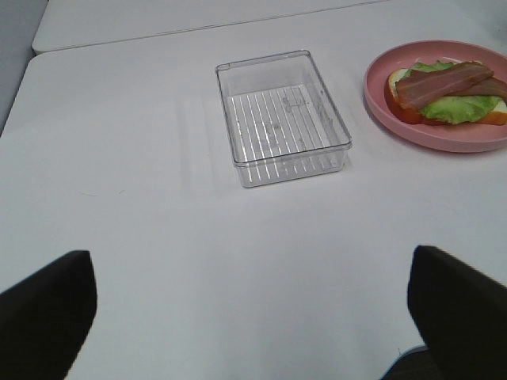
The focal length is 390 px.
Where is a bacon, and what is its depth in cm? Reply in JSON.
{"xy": [420, 89], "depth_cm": 49.8}
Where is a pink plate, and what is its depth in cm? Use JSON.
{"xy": [470, 136], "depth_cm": 47.6}
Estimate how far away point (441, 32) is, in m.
0.63
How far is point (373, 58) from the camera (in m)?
0.61
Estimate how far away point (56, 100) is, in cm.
59.3
